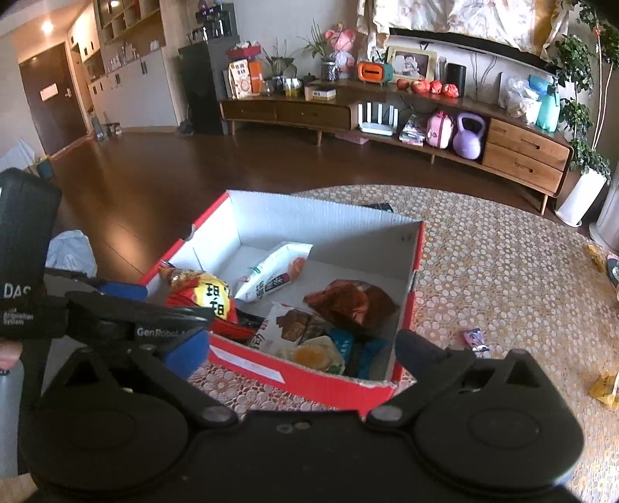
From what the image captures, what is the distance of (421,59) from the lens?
1386 millimetres

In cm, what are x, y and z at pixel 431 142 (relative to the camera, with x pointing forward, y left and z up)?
(146.3, -74.6, 70.9)

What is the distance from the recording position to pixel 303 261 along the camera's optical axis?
39.6 centimetres

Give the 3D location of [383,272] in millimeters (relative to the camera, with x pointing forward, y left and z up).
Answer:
(399, -113, -12)

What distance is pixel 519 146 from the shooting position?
3.699 ft

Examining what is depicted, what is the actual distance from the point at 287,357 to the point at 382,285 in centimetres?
18.1

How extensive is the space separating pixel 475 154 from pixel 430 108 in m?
0.453

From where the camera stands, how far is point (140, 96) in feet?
8.430

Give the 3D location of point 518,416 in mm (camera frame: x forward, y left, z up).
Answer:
(45, -49, -35)

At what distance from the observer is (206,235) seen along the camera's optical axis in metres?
0.383

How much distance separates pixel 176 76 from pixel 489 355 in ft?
10.327

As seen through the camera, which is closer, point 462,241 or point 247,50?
point 462,241

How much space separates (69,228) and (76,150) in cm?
305.9

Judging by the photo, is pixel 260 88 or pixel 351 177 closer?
pixel 351 177

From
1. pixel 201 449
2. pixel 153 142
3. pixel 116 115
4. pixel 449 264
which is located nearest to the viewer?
pixel 201 449

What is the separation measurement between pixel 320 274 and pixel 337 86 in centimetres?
163.8

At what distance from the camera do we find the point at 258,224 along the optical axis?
43.2 centimetres

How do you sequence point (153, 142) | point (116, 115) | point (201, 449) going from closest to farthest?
1. point (201, 449)
2. point (153, 142)
3. point (116, 115)

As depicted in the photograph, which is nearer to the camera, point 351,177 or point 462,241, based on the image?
point 462,241

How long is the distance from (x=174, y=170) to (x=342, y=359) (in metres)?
2.146

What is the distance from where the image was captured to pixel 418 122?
5.041 feet

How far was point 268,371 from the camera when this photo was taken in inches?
9.98

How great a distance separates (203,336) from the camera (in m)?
0.116
